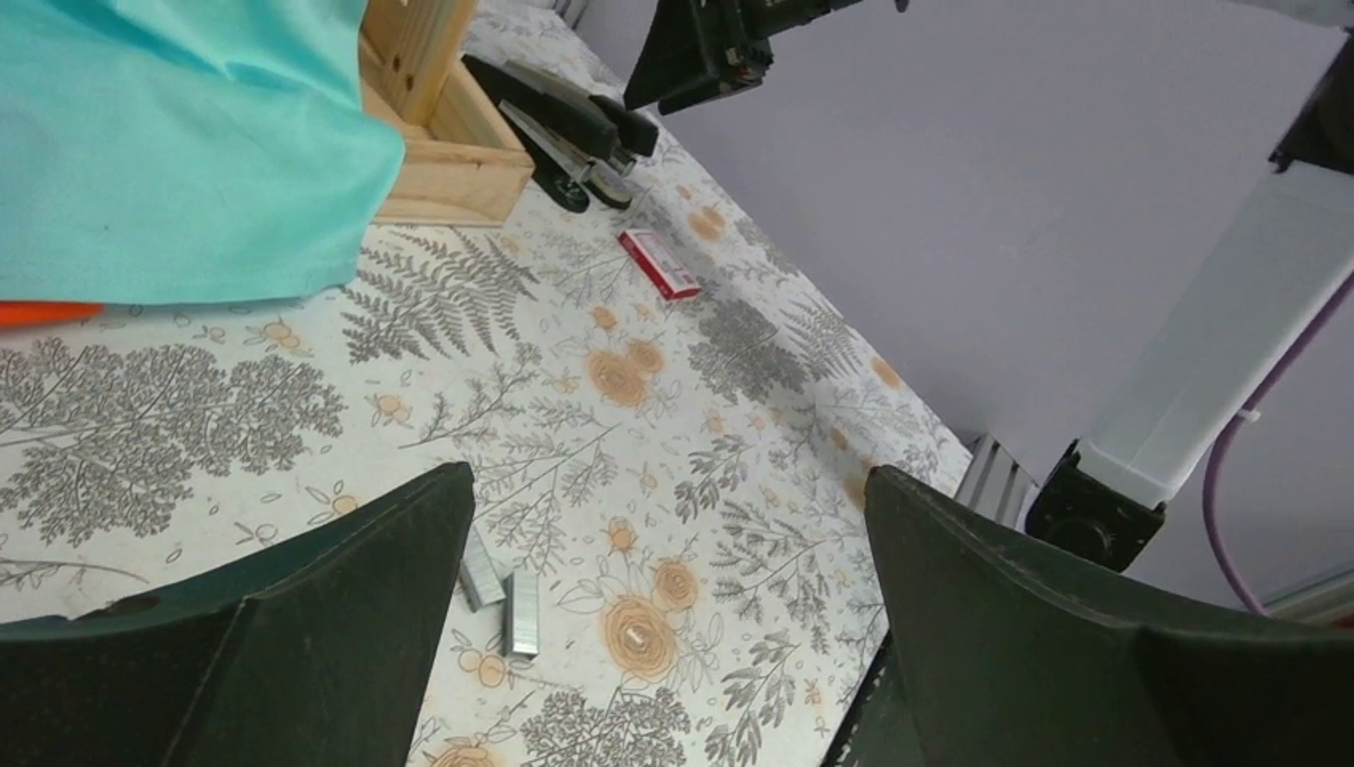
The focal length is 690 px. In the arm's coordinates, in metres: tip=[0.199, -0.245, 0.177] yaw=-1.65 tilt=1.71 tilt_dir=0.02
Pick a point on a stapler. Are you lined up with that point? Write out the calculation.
Stapler: pixel (585, 136)
Spot straight below the gripper: (407, 749)
Gap right in the image: about -0.016 m (measured in the arm's xy plane; from this camera angle, the point appears right of the landing spot)
Gap up in the image: about 0.417 m
Image right, in the arm's axes = (cos(yaw), sin(yaw)) = (cos(-1.65), sin(-1.65)) = (-0.079, -0.997)
Image up, in the arm's axes = (-sin(yaw), cos(yaw)) = (0.997, -0.079)
Move = gap right * image right + gap up * image up = -0.016 * (-0.079, -0.997) + 0.417 * (0.997, -0.079) = (0.417, -0.017) m
New position = tip + move = (0.199, -0.245) + (0.417, -0.017) = (0.616, -0.262) m
Length of the move = sqrt(0.417^2 + (-0.017)^2) = 0.417 m
Lined up (within 0.02 m)? 0.417 >= 0.02, so no
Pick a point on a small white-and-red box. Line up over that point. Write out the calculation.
Small white-and-red box: pixel (641, 240)
Spot straight below the gripper: (407, 749)
Gap right in the image: about 0.062 m
Gap up in the image: about 0.407 m
Image right, in the arm's axes = (cos(yaw), sin(yaw)) = (cos(-1.65), sin(-1.65)) = (-0.079, -0.997)
Image up, in the arm's axes = (-sin(yaw), cos(yaw)) = (0.997, -0.079)
Move = gap right * image right + gap up * image up = 0.062 * (-0.079, -0.997) + 0.407 * (0.997, -0.079) = (0.401, -0.094) m
New position = tip + move = (0.199, -0.245) + (0.401, -0.094) = (0.600, -0.339) m
Length of the move = sqrt(0.401^2 + (-0.094)^2) = 0.412 m
Already lined up (within 0.02 m)? 0.412 >= 0.02, so no
